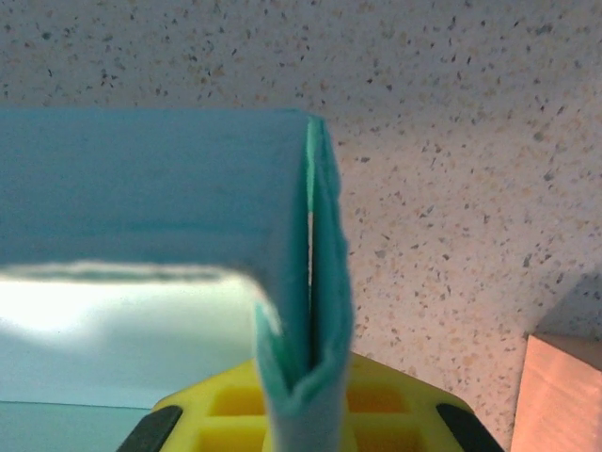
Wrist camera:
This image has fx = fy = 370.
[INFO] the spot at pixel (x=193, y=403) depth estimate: 2.5 inches
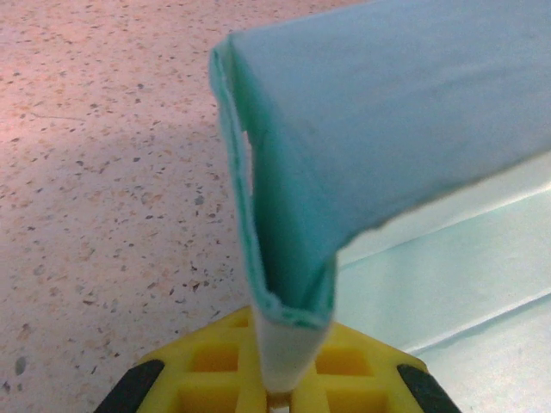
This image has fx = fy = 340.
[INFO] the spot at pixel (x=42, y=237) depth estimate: 5.3 inches
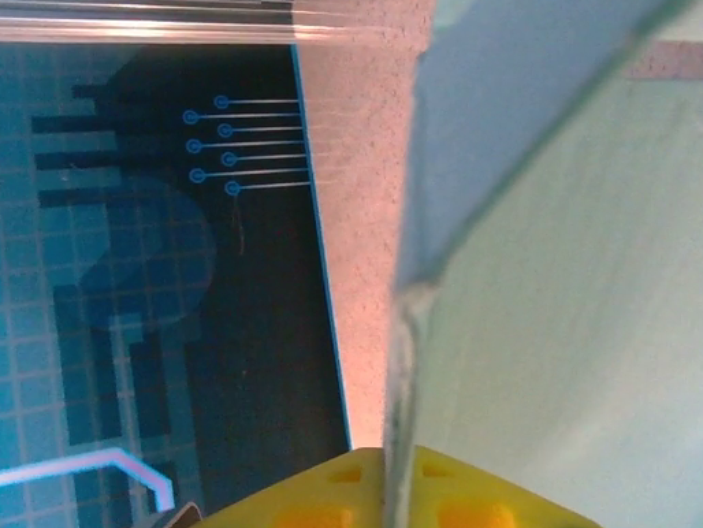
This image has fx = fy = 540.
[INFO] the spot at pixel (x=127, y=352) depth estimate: 24.1 inches
